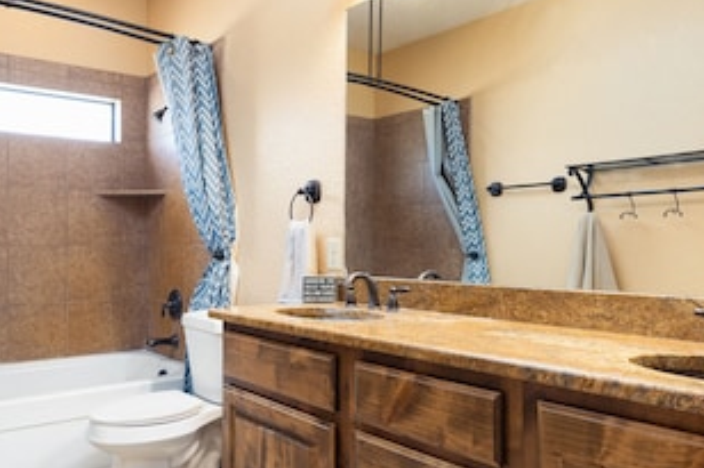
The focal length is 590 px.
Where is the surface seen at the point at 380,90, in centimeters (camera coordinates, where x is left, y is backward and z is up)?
(-9, -227, 54)

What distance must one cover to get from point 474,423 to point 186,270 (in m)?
2.37

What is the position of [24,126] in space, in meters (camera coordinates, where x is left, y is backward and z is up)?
(1.86, -3.18, 0.61)

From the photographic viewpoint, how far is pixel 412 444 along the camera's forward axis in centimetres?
134

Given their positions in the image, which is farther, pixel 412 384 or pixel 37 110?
pixel 37 110

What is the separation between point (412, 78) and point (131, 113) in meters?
2.14

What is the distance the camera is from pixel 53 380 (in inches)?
123

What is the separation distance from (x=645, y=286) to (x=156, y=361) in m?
2.67

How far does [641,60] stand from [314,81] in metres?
1.26

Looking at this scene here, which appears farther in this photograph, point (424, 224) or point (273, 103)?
point (273, 103)

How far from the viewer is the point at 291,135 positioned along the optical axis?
2621mm

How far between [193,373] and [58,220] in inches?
51.8

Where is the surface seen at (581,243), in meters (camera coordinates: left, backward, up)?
(-0.63, -1.74, -0.03)

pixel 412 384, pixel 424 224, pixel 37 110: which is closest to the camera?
pixel 412 384

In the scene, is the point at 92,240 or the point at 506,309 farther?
the point at 92,240

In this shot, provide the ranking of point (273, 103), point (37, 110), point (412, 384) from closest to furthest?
point (412, 384) < point (273, 103) < point (37, 110)

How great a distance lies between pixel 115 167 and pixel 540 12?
262 centimetres

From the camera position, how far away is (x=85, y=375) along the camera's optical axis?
3.25m

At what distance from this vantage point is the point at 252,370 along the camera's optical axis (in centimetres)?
180

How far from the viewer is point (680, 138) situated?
62.2 inches

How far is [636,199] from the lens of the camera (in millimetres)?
1655

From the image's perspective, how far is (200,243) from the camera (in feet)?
10.3

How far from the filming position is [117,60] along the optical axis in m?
3.56
